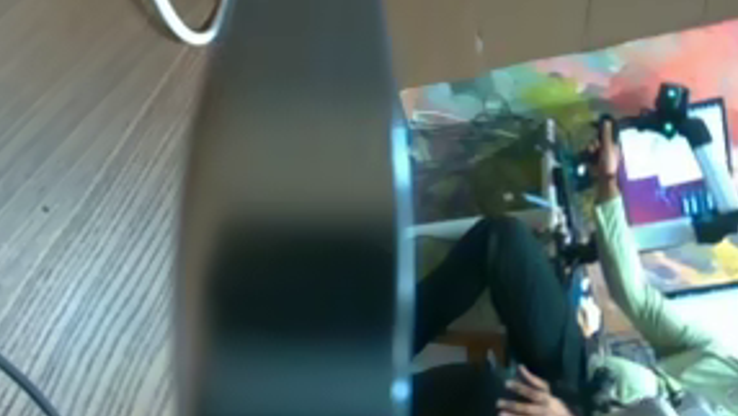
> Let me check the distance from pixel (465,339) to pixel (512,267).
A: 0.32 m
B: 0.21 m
B
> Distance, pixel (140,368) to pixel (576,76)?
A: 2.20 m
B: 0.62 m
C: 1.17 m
A
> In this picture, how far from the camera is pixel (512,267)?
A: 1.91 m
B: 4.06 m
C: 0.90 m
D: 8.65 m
A
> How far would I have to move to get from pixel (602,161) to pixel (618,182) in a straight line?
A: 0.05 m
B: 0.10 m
B
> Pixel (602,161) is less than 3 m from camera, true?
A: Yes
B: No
A
